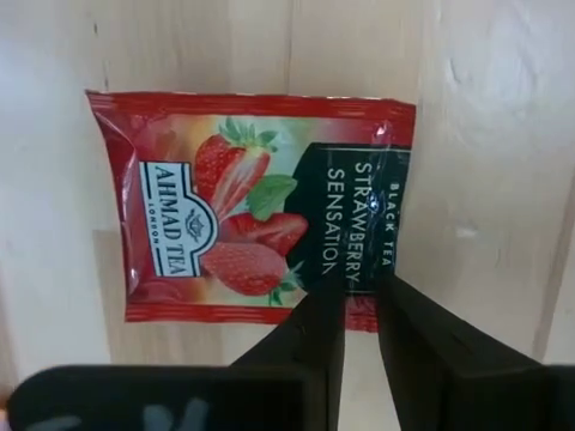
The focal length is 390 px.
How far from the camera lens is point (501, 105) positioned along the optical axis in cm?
8.7

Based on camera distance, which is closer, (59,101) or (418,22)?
(418,22)

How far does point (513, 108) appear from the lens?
0.283 ft

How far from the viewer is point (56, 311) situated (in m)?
0.126

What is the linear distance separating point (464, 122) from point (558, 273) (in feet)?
0.155

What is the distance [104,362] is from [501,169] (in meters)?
0.130

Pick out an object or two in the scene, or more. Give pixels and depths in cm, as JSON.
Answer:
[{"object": "flat red foil strawberry sachet", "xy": [255, 204], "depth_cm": 9.0}]

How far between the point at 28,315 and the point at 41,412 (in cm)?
10.8

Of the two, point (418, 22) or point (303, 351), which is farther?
point (418, 22)

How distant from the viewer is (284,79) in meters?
0.094

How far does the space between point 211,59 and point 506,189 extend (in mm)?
79

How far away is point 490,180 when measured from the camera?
92 millimetres

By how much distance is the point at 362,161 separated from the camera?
8.6cm

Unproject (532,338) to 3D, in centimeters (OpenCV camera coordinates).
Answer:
(6.8, 3.4, 10.1)

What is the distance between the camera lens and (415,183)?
9.5 cm

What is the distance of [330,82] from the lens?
9.2cm

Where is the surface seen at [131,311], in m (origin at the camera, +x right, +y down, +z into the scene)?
(-0.040, 0.025, 0.103)

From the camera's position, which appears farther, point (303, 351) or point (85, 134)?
point (85, 134)
